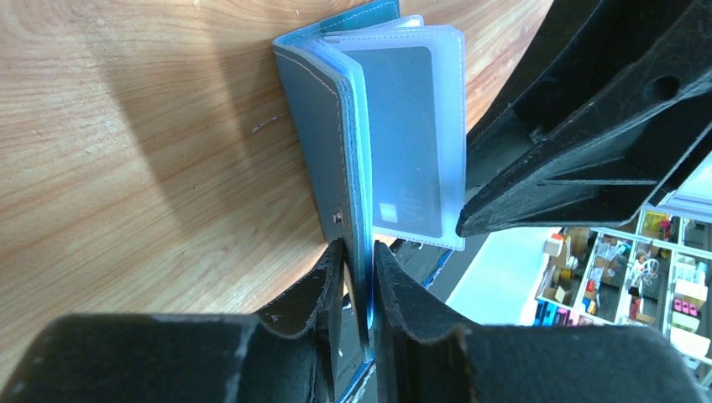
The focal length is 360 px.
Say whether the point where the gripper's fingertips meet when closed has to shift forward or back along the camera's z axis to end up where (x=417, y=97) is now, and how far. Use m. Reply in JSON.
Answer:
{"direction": "back", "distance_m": 0.021}

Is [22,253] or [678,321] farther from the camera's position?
[678,321]

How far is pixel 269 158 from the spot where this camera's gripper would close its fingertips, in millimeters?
52

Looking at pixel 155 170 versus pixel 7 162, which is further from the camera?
pixel 155 170

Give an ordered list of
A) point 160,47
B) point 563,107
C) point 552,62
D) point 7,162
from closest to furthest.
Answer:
point 7,162 < point 160,47 < point 552,62 < point 563,107

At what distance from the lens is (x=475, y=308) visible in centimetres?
45.8

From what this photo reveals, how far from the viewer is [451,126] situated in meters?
0.131

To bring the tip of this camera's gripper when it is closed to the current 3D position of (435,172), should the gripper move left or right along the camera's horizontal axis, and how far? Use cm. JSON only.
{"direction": "right", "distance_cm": 3.0}

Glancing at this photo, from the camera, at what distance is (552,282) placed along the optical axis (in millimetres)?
4394

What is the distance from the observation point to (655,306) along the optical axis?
3.862 metres

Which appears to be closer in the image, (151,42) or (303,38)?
(151,42)

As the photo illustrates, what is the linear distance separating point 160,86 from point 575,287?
499.4 centimetres

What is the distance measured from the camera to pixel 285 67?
5.19 inches

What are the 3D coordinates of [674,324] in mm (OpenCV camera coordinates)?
(3165, 1211, 3639)

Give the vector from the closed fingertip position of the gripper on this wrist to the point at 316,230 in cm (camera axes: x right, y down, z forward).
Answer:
(-2.2, -0.5, 3.6)

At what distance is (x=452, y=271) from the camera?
1.176 feet

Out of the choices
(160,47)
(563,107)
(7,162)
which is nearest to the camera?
(7,162)

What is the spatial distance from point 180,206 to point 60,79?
0.049 meters

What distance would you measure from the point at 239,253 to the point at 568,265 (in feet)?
16.825

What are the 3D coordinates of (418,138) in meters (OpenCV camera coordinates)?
(0.021, -0.025, 0.137)

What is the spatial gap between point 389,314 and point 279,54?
10.4 centimetres

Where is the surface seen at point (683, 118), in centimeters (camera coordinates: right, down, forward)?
(11.6, -3.1, 12.9)

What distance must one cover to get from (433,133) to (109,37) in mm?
103

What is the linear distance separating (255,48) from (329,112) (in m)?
0.050

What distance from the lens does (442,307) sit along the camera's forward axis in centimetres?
8.4

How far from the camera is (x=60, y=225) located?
99 millimetres

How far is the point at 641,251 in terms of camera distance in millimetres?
4373
